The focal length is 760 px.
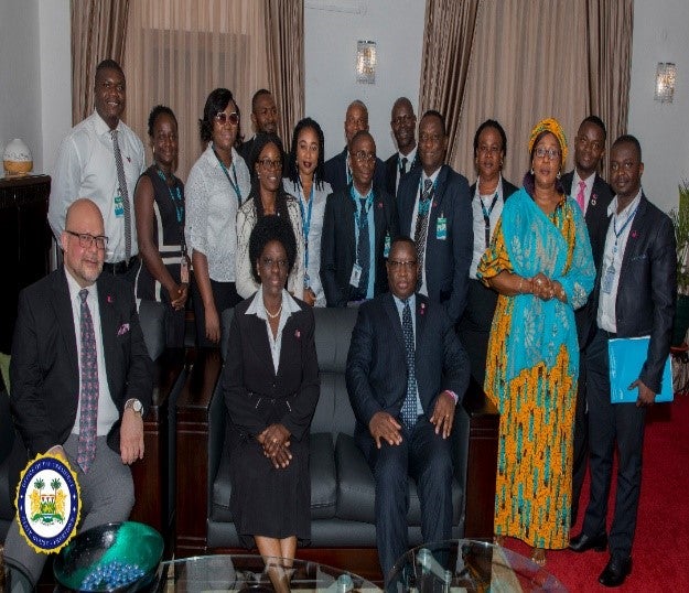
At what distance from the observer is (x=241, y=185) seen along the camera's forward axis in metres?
4.35

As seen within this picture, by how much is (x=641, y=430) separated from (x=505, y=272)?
3.10ft

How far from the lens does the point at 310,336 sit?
3521 millimetres

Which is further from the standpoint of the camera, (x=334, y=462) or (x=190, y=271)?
(x=190, y=271)

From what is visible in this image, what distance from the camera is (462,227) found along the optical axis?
165 inches

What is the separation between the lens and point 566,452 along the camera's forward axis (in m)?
3.55

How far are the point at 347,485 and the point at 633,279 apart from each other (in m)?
1.54

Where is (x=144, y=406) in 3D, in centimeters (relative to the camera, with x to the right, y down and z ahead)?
(-83, 45, 315)

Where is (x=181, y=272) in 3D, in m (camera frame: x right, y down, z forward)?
(-0.93, -0.14, 4.34)

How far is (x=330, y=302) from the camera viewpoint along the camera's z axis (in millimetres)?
4309

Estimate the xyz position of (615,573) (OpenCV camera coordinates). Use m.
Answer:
(1.23, 1.26, 3.46)

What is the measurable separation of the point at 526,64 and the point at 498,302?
3996mm

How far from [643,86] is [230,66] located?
379 centimetres

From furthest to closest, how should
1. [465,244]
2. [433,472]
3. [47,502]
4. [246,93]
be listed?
[246,93]
[465,244]
[433,472]
[47,502]

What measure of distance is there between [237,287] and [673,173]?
5027 millimetres

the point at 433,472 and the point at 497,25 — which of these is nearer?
the point at 433,472

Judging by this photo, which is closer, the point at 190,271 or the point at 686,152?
the point at 190,271

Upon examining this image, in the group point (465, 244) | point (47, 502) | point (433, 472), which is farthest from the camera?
point (465, 244)

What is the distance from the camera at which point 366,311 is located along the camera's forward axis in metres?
3.64

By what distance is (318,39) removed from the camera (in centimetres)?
652

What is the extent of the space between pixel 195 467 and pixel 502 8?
525 centimetres

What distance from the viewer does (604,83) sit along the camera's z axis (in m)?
6.88

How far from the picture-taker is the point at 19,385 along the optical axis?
2949 millimetres
